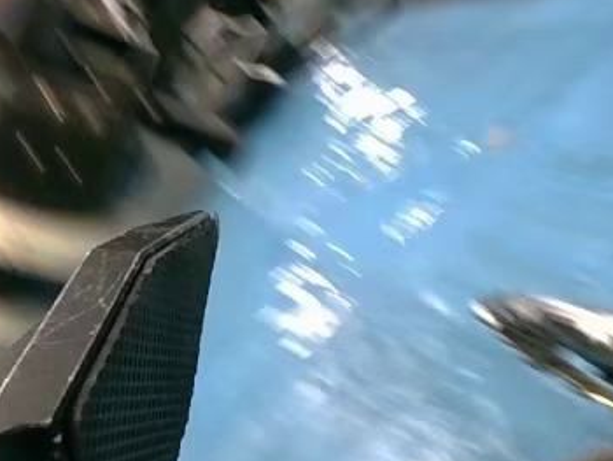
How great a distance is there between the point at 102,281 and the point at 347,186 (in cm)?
42.2

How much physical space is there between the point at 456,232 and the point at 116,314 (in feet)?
1.053

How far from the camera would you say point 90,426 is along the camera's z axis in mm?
68

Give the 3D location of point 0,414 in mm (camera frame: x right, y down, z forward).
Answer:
(-27, 16, 65)

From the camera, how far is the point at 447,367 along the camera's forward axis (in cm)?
30.9

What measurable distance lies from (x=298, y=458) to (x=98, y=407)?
272 mm

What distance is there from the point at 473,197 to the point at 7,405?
0.352m

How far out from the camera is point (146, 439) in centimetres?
7.9

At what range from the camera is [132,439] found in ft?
0.248

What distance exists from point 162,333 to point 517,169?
1.101 feet

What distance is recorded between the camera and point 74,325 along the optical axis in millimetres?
73

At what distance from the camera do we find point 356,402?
12.95 inches

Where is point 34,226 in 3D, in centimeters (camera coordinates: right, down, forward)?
(-6.8, -0.1, 18.0)

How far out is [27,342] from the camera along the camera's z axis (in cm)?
7.2

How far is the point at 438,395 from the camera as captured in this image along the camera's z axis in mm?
299

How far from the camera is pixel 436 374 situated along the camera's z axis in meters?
0.310

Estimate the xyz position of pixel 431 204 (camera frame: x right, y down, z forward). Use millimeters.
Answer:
(76, -16, 413)
